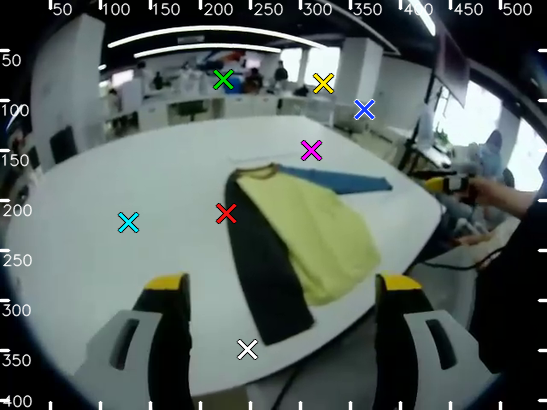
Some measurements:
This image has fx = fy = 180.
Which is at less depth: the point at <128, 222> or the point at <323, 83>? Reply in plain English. Going with the point at <128, 222>.
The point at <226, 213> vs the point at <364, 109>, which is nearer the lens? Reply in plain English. The closer one is the point at <226, 213>.
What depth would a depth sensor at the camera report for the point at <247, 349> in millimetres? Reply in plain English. Roughly 193 mm.
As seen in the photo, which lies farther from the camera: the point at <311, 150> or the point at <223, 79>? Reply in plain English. The point at <223, 79>, it's more distant.
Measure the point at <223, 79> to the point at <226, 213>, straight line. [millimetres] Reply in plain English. approx 2392 mm
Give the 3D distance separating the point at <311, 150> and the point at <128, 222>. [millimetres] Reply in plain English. It comes to 727 mm.
